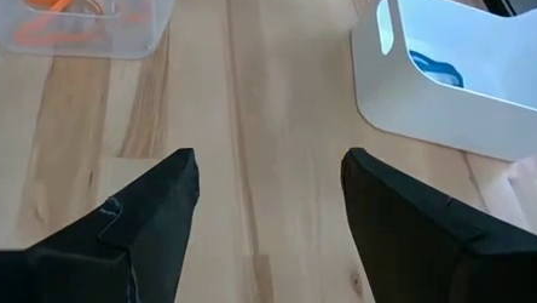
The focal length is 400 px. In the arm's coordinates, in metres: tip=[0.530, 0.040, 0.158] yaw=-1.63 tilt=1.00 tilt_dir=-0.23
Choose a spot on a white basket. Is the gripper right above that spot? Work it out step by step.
White basket: pixel (504, 118)
Where the gripper would land: (189, 282)
Offset right in the image ≈ 0.228 m
Offset up in the image ≈ 0.118 m
Image right, in the arm's axes = (cos(yaw), sin(yaw)) = (cos(-1.63), sin(-1.63)) = (-0.059, -0.998)
Image up, in the arm's axes = (-sin(yaw), cos(yaw)) = (0.998, -0.059)
Move = offset right × image right + offset up × image up = 0.228 × (-0.059, -0.998) + 0.118 × (0.998, -0.059) = (0.104, -0.235) m
New position = tip + move = (0.530, 0.040) + (0.104, -0.235) = (0.634, -0.195) m
Length of the move = √(0.104² + (-0.235)²) = 0.257 m
Lined up (within 0.02 m)? 0.257 ≥ 0.02, so no
